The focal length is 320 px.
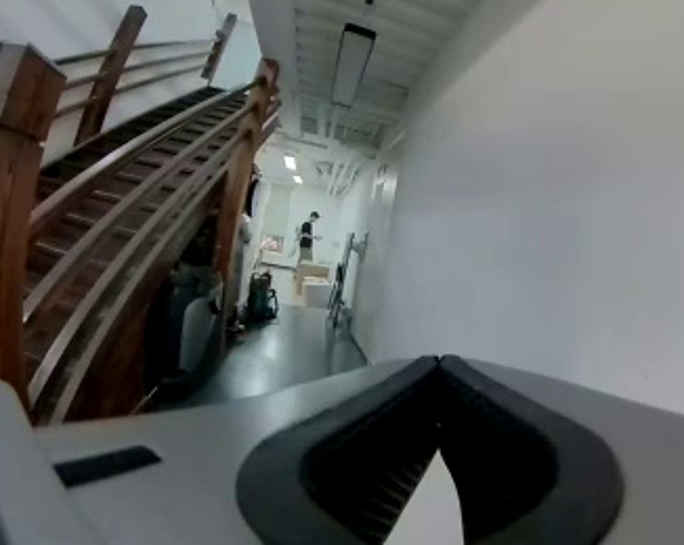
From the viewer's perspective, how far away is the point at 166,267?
177.9cm

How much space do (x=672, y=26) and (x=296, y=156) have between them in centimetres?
404.5

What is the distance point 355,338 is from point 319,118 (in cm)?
254.1

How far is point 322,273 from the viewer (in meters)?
4.173

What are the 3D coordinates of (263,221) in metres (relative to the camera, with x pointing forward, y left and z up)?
(4.091, 0.996, 0.619)

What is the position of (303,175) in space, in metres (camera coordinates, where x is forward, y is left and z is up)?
(4.050, 0.530, 1.221)

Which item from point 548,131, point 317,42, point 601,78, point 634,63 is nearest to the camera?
point 634,63

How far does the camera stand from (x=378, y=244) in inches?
109.20

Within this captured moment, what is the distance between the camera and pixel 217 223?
2.319 meters

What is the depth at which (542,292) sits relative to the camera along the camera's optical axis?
2.332 ft

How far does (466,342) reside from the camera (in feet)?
3.609

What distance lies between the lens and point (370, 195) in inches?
142.51

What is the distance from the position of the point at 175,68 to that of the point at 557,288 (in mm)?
4216

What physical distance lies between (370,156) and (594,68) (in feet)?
11.248

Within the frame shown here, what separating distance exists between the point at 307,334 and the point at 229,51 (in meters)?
3.876

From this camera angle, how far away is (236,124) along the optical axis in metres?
2.167

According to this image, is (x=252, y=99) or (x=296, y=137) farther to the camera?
(x=296, y=137)

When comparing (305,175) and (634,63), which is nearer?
(634,63)

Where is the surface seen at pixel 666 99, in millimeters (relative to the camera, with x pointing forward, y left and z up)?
(326, -588, 310)

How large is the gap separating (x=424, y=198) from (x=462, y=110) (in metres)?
0.559

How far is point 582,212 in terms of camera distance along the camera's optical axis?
576mm

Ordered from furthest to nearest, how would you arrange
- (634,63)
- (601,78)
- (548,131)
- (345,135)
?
(345,135) > (548,131) > (601,78) > (634,63)

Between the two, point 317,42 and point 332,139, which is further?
point 332,139
